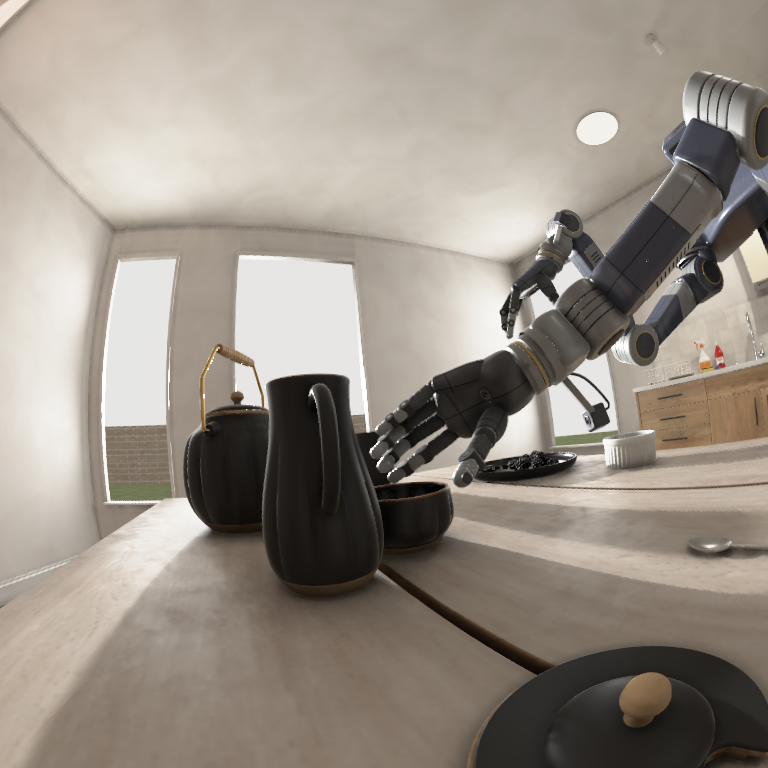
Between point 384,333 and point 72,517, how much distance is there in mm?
2876

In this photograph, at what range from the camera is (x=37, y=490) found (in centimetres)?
117.3

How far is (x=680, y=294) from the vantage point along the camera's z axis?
1.759 feet

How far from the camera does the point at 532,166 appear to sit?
2.073 m

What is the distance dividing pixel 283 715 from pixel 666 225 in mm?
423

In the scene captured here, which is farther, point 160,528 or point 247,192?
point 247,192

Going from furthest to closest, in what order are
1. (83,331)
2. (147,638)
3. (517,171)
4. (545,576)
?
(517,171) > (83,331) > (545,576) > (147,638)

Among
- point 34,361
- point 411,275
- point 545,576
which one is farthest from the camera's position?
point 411,275

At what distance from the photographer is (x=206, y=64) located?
0.994 meters

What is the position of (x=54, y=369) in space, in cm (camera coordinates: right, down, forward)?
(-218.0, -9.6, 146.3)

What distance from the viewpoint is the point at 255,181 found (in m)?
2.038

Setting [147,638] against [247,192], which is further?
[247,192]

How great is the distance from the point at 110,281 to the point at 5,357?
1.191m

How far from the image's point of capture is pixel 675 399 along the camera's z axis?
167.1cm

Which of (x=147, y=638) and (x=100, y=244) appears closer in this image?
(x=147, y=638)

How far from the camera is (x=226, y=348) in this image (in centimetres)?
38.3

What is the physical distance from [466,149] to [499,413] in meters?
2.394

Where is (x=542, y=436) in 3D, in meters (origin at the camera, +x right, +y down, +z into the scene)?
(1.782, 0.590, 3.466)

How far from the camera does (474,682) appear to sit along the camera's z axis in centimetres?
8.8

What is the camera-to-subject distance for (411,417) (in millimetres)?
363

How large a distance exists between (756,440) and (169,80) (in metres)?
2.529

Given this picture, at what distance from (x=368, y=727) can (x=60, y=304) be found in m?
2.724

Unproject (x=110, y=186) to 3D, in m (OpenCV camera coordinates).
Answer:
(-2.005, -1.448, 1.578)
